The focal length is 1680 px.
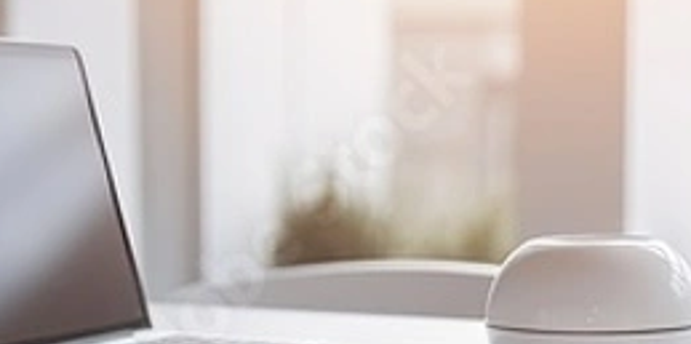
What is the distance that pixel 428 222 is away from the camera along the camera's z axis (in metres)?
2.93

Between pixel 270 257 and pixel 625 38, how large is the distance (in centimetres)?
84

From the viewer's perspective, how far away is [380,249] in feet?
9.72

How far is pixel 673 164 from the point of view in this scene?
8.79 ft

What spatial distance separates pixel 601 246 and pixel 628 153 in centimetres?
156

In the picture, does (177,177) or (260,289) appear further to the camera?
(177,177)

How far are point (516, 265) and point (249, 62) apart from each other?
2210mm

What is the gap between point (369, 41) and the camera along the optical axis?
3417 millimetres

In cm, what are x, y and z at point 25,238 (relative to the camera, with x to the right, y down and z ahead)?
(-22, 5, 115)

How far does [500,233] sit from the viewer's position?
9.37ft

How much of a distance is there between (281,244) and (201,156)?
257mm

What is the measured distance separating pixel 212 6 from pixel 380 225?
525 mm

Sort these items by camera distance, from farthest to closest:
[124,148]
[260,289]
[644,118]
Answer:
1. [124,148]
2. [644,118]
3. [260,289]

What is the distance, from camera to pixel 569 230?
8.47ft

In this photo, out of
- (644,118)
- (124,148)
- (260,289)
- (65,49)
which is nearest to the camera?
(65,49)

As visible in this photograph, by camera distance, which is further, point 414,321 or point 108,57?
point 108,57

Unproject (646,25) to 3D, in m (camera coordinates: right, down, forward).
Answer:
(0.46, -0.22, 2.56)

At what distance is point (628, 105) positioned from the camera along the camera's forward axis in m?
2.52

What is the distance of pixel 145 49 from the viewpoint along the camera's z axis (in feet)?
10.3

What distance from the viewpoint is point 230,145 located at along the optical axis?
3172mm

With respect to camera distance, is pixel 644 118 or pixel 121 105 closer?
pixel 644 118

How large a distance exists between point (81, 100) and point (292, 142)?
1.94m

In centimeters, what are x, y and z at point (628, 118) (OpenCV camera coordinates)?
(42, -8, 252)
